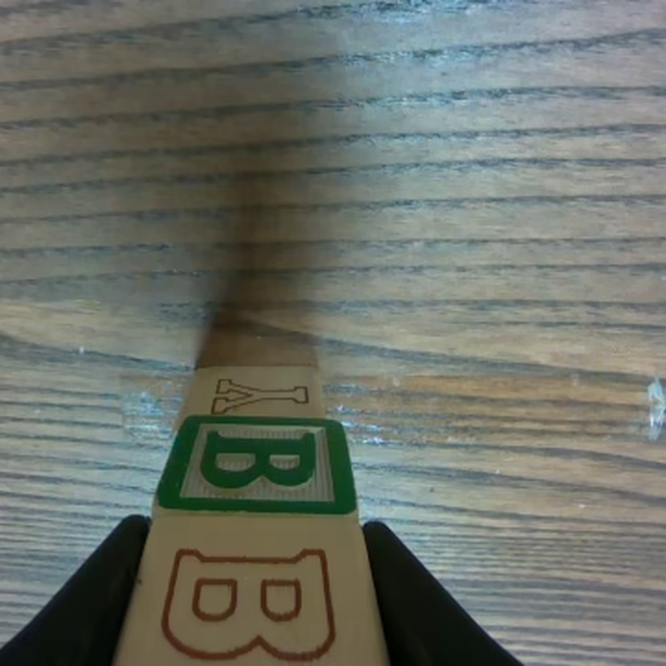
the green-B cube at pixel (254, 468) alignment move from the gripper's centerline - Left by 0.1 in / up by 0.5 in
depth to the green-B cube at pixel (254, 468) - 3.7 in
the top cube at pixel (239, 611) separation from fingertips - 1.0 in
